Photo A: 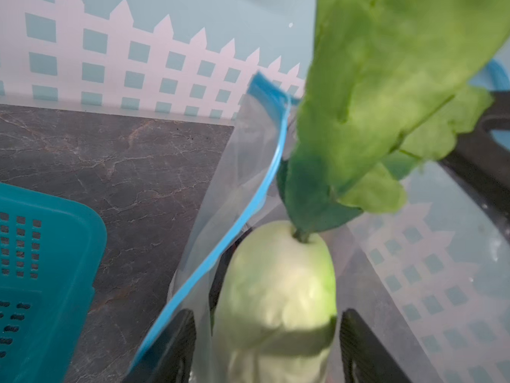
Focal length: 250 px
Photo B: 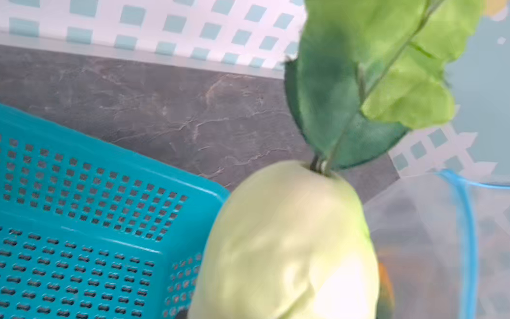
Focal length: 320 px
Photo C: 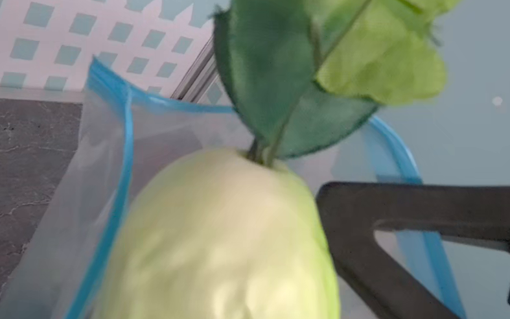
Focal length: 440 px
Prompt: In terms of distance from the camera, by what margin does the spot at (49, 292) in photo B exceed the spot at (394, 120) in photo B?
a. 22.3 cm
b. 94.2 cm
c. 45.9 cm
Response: a

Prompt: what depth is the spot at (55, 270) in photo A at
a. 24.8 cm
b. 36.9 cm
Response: a

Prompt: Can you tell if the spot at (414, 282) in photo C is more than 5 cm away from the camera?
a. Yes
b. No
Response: a

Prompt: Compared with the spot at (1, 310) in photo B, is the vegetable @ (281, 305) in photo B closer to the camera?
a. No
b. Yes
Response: b

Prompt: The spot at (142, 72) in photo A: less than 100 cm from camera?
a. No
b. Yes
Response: b

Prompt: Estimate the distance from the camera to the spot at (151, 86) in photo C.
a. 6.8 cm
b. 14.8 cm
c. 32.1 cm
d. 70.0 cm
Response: d

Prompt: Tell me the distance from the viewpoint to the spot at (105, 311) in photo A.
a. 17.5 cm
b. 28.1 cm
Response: b

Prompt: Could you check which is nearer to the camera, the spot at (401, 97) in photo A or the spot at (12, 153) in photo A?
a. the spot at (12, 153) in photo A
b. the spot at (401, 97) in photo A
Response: b

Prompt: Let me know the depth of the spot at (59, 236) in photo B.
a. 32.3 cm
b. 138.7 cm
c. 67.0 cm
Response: a

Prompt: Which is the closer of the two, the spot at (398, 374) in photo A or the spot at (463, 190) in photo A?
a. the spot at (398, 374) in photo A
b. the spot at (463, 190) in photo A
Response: a

